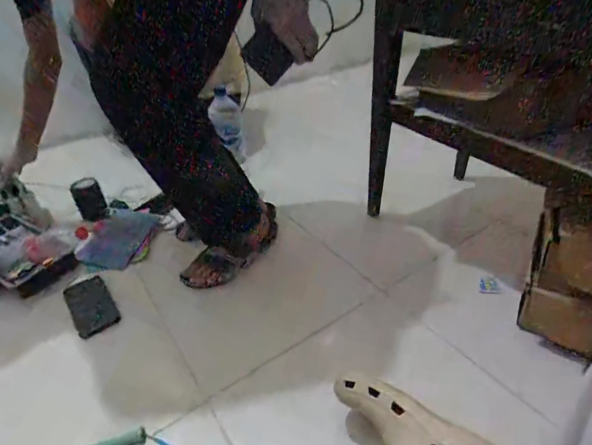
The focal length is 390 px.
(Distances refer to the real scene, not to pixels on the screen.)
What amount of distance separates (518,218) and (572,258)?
405 millimetres

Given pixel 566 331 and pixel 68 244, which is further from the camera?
pixel 68 244

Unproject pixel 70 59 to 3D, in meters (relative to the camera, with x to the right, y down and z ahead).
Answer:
(-0.535, -0.386, 0.928)

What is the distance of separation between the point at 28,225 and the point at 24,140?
0.23 meters

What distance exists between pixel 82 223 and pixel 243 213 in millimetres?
566

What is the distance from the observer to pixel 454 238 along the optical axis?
3.452ft

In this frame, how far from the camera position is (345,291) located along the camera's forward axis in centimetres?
86.8

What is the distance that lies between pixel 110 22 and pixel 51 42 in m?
0.17

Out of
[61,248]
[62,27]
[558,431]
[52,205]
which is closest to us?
[558,431]

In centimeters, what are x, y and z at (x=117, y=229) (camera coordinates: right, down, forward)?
(-48.5, 1.9, 106.3)

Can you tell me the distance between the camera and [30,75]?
963mm

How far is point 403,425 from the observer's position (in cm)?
49.6

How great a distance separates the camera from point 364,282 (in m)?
0.84

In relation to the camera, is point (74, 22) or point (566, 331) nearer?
point (566, 331)

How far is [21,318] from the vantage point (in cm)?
85.4

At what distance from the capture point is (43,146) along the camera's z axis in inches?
41.94

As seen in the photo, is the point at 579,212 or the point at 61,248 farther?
the point at 61,248

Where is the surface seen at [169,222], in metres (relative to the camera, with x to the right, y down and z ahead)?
(-0.342, 0.001, 1.059)

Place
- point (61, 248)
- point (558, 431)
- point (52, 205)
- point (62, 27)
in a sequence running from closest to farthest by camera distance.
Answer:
point (558, 431)
point (62, 27)
point (61, 248)
point (52, 205)

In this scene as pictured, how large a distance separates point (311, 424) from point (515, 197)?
2.413 ft

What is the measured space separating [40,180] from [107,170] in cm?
18.0

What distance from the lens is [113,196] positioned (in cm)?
116.7

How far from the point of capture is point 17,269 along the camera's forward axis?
94.5 cm
